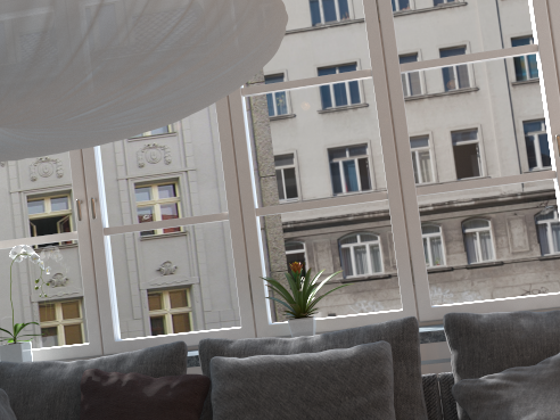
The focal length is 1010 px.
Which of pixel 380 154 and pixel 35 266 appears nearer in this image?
pixel 380 154

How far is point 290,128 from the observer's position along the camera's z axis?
6117 cm

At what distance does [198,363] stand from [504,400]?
1270mm

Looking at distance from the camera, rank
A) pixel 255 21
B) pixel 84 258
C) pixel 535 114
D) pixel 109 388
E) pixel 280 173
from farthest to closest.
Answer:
pixel 280 173 > pixel 535 114 > pixel 84 258 > pixel 109 388 > pixel 255 21

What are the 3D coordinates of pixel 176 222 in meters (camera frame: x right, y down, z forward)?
(-0.45, 0.06, 4.41)

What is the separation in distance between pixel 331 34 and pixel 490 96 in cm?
1010

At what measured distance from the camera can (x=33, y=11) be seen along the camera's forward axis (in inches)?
59.9

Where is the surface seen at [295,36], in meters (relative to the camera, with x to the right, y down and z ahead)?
(0.91, -10.48, 61.04)

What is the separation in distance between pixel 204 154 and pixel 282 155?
481 cm

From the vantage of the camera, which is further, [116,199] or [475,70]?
[116,199]

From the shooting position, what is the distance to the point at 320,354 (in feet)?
11.7

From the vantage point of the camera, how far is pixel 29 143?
2.23m

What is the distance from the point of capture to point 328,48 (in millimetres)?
60475

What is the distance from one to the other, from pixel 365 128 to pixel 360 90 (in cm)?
227

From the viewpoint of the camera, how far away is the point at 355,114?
59974 millimetres

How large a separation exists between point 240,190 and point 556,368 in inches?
62.0

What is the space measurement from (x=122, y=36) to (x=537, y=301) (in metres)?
2.93

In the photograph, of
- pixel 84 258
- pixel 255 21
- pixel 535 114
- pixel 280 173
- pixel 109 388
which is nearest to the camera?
pixel 255 21

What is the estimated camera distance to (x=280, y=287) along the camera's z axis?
13.3 ft

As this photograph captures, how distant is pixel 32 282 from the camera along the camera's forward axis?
63.2 m

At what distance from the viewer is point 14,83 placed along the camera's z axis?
1.67m

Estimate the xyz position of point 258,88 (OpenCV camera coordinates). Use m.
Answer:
(-0.09, -0.53, 4.38)
